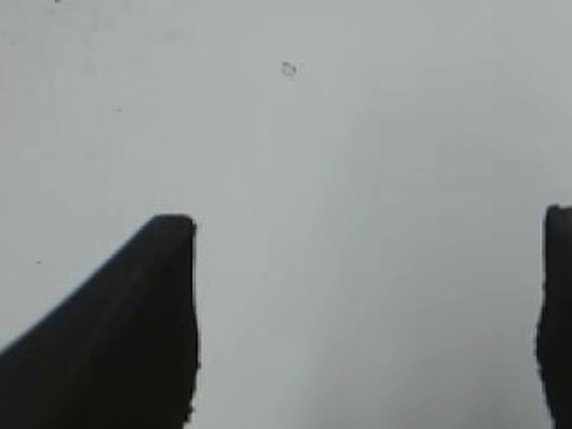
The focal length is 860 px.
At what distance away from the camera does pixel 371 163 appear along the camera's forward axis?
0.383 metres

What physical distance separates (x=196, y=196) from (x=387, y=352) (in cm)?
10.5

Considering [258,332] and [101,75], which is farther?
[101,75]

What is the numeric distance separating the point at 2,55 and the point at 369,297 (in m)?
0.209

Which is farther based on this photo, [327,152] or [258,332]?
[327,152]

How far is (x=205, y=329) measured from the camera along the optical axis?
350mm

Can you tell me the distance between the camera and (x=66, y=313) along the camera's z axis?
0.096 metres

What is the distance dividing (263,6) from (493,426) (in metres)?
0.227

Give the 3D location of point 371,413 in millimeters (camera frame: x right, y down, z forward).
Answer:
(32, 73, 332)

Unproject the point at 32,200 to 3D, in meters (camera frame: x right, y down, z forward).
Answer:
(-0.105, -0.007, 0.380)

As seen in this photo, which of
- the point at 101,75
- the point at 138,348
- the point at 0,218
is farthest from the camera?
the point at 101,75

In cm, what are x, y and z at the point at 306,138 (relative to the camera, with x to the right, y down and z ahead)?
(0.9, -3.4, 39.1)

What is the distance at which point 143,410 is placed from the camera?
0.324 ft

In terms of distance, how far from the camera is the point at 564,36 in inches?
16.34

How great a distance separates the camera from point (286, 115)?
0.397 m

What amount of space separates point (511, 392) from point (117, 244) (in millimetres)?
167

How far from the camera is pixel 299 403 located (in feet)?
1.098

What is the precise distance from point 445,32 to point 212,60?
0.115 metres

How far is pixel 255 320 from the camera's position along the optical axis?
0.351m

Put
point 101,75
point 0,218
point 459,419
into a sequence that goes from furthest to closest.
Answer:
point 101,75 > point 0,218 > point 459,419

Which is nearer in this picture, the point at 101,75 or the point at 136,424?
the point at 136,424

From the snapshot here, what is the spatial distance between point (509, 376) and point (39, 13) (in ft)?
0.910

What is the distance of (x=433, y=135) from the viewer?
38.9cm
